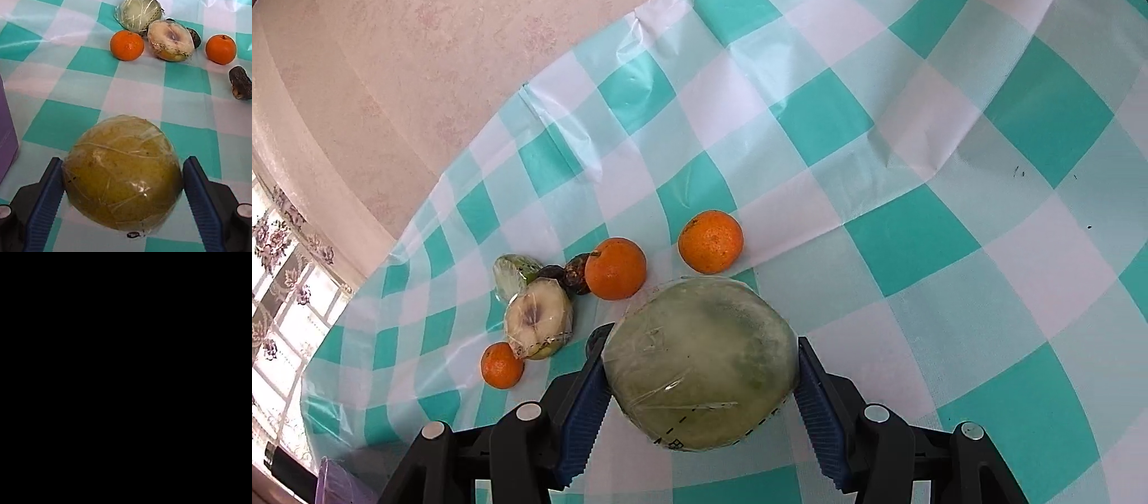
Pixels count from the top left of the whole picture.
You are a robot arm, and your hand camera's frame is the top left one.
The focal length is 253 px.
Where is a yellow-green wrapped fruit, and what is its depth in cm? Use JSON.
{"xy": [122, 182], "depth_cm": 9.9}
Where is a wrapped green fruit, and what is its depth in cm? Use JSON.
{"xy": [140, 11], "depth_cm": 34.9}
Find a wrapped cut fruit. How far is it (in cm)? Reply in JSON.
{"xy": [170, 39], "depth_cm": 30.7}
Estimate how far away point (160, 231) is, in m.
0.15
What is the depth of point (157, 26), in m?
0.31
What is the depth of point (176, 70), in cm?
30.7
